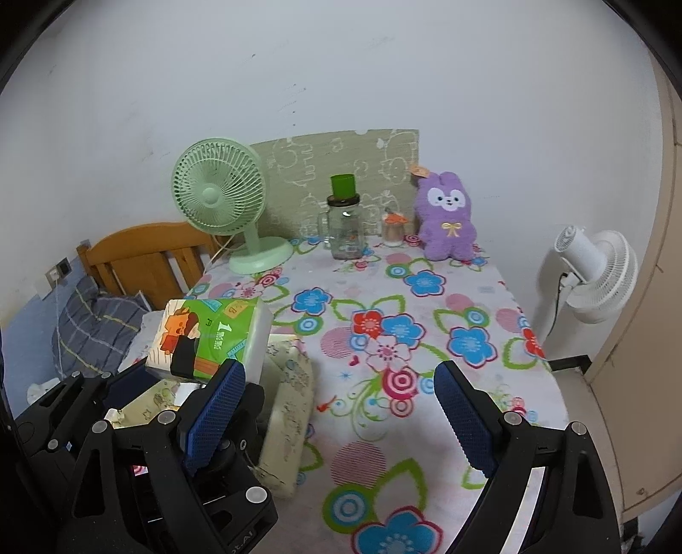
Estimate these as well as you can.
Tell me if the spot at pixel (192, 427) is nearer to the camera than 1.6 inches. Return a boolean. false
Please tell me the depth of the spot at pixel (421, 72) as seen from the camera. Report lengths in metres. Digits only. 0.439
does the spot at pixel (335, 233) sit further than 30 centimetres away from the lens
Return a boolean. true
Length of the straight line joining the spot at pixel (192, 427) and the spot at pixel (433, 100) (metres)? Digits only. 0.707
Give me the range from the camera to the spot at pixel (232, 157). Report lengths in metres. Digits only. 0.415
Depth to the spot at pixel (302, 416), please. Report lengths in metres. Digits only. 0.254
